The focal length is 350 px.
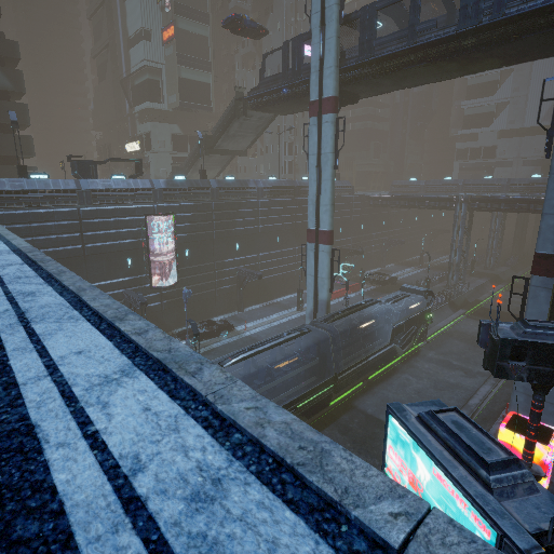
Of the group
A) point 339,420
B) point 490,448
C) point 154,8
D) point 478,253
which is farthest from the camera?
point 478,253

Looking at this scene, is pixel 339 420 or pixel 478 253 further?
pixel 478 253

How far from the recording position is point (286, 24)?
53130 millimetres

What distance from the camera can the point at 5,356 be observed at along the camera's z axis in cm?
262

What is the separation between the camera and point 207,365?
8.17 feet

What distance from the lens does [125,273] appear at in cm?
2875

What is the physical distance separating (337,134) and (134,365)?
78.6 ft

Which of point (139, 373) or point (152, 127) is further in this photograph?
point (152, 127)

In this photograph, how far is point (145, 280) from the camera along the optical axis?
98.0ft

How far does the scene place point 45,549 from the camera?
1249mm

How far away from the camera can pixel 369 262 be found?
5621 cm

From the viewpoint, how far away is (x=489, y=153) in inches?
2945

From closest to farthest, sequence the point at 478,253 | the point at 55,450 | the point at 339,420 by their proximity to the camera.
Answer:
1. the point at 55,450
2. the point at 339,420
3. the point at 478,253

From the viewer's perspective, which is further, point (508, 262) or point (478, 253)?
point (478, 253)

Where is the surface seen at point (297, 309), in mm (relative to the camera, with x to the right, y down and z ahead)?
(2131, 3484, 38190)

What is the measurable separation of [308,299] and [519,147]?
2702 inches

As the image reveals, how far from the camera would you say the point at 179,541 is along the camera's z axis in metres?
1.30

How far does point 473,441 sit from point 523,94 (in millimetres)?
86592

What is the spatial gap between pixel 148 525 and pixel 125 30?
61327 mm

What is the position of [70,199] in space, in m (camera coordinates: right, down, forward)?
(-15.54, -5.86, 24.96)

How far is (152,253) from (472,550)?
31288 mm

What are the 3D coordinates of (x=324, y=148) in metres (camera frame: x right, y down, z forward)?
(3.26, -9.03, 24.10)

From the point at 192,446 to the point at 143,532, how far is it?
477 mm
